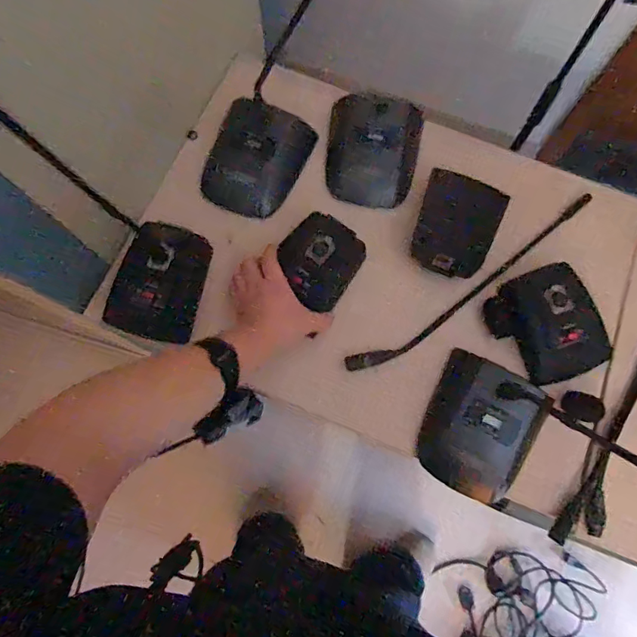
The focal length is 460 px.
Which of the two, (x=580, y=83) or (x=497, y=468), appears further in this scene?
(x=580, y=83)

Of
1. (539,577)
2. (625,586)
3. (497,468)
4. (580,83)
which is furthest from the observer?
(625,586)

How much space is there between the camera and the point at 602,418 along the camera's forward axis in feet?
1.79

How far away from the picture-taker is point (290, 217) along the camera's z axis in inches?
24.17

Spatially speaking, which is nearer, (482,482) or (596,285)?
(482,482)

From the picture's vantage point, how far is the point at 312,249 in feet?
1.80

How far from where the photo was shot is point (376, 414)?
60.7 centimetres

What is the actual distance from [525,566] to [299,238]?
1.06 m

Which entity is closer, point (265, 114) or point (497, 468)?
point (497, 468)

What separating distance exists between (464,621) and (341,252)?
1.04 meters

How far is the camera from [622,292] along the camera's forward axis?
58.9 centimetres

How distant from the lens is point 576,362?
1.782ft

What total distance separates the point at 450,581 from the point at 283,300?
0.98 m

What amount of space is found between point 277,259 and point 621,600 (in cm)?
150.2

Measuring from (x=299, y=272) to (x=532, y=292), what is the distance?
28.5 centimetres

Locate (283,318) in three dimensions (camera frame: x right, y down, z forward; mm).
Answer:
(-42, 0, 551)

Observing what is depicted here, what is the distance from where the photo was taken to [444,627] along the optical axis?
1115 mm

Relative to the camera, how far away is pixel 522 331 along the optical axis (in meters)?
0.56

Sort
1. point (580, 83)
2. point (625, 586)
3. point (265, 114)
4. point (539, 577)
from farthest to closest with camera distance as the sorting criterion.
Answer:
point (625, 586) > point (539, 577) > point (580, 83) > point (265, 114)

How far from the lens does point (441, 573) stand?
1.16 m

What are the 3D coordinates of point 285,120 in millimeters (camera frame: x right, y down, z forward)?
(-41, -249, 576)

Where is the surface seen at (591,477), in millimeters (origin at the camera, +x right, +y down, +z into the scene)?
(310, 180, 522)

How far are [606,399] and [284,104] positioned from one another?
556mm
